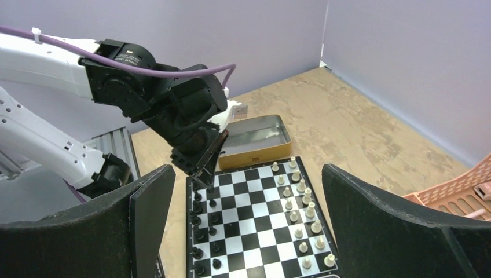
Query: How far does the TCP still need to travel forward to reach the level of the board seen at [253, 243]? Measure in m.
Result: around 0.069 metres
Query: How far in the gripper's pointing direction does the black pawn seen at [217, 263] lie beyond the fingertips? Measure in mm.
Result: around 32 millimetres
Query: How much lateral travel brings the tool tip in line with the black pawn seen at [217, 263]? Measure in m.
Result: left 0.058 metres
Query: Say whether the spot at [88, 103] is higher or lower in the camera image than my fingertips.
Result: higher
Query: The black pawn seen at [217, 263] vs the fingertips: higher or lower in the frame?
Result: lower
